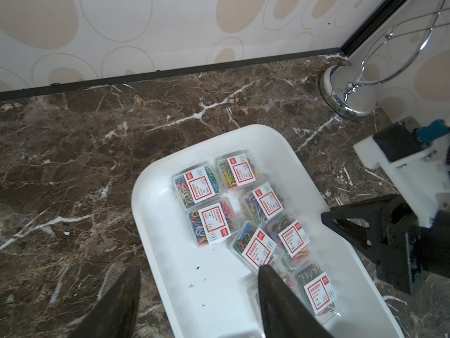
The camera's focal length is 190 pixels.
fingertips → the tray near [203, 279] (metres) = 0.200
